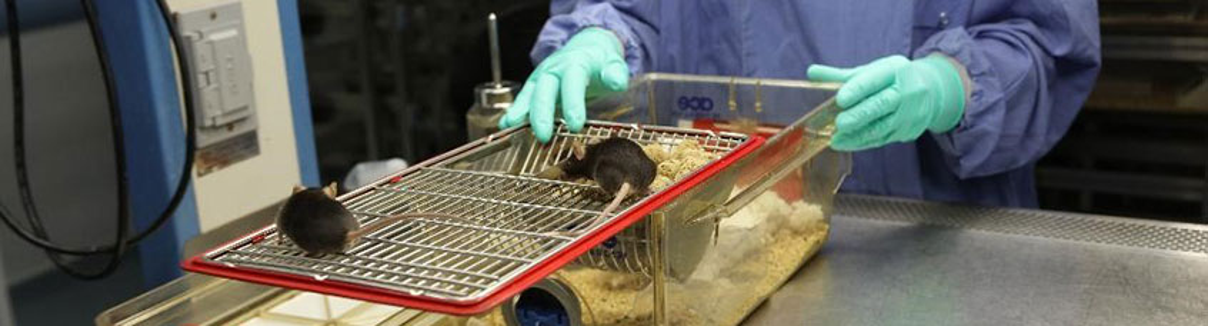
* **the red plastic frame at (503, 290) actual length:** 393mm
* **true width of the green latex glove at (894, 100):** 82mm
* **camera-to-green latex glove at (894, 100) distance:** 1677mm
